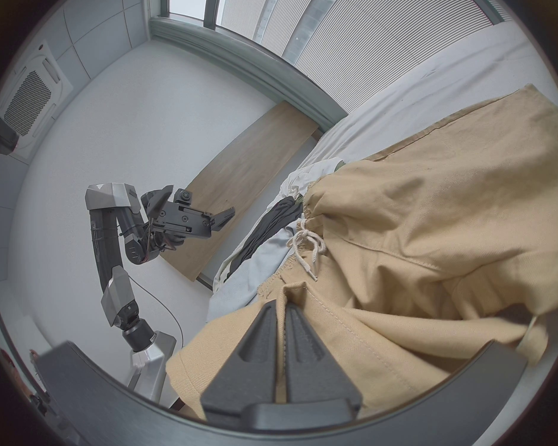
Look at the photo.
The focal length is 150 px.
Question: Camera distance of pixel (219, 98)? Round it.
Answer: It's about 101 cm away.

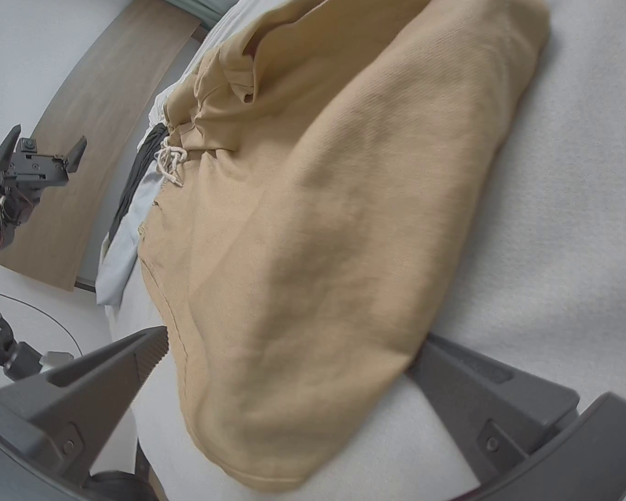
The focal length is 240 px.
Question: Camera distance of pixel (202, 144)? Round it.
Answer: It's about 19 cm away.

